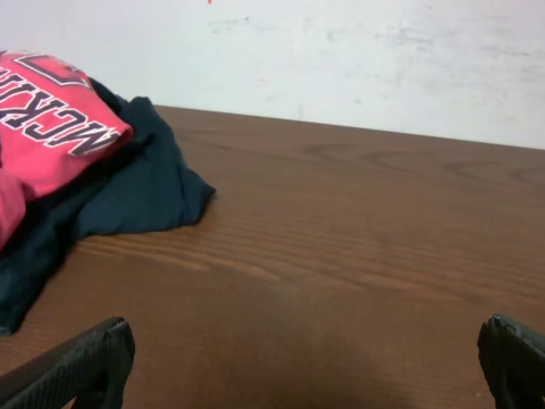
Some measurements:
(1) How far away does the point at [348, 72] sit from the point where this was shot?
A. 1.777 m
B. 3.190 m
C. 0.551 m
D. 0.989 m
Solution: C
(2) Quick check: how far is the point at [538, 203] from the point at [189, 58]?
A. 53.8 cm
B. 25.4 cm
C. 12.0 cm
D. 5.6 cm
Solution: A
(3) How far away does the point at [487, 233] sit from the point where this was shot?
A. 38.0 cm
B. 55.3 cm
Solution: A
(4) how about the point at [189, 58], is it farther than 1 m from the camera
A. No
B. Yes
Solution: A
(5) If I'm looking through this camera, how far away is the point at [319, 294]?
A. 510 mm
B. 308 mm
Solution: B
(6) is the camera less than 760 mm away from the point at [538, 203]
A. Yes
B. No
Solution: A
